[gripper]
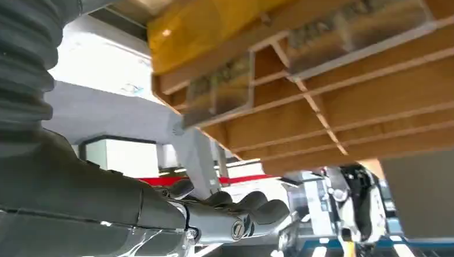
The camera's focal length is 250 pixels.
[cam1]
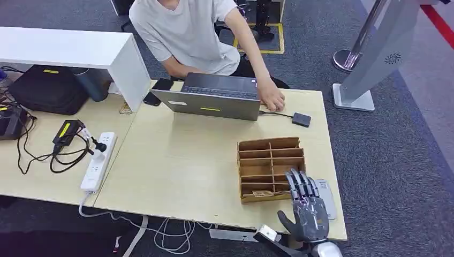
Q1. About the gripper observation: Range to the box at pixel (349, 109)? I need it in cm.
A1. approx. 20.8 centimeters

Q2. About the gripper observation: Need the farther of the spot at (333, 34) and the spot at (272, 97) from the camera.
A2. the spot at (272, 97)

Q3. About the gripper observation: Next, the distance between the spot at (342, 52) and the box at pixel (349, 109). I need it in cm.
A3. approx. 10.8 centimeters

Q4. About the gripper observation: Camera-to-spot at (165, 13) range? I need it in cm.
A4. approx. 20.2 centimeters

